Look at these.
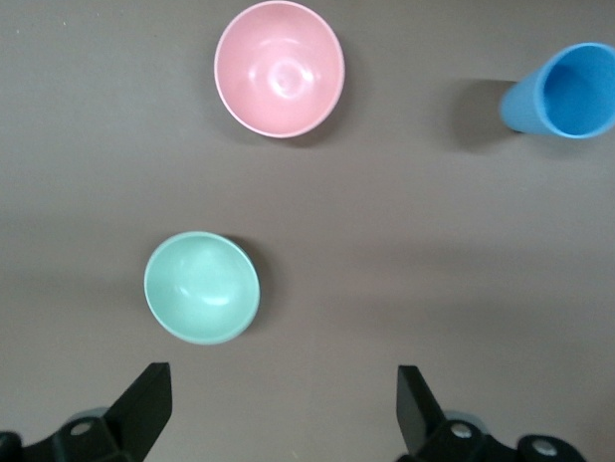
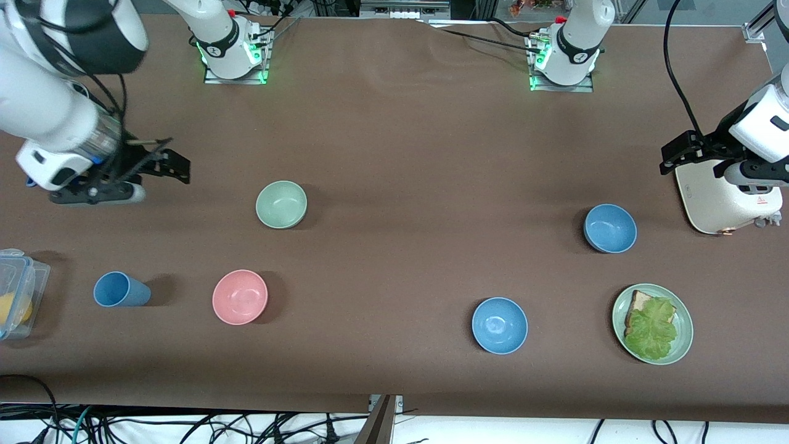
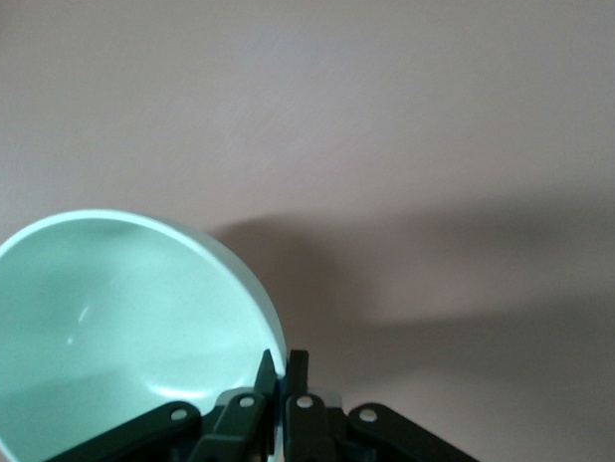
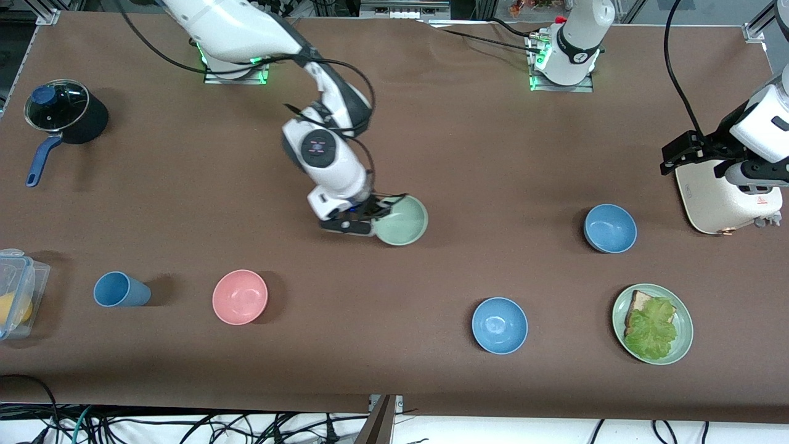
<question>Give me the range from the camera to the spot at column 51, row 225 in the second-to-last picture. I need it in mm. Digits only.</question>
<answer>147</answer>
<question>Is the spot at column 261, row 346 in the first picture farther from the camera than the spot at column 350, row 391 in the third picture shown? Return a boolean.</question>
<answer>True</answer>
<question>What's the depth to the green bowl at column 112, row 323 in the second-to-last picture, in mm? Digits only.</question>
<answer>194</answer>
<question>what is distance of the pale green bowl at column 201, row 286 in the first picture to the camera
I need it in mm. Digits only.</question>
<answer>502</answer>
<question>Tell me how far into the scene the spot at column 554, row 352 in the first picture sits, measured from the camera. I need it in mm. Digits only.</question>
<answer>499</answer>
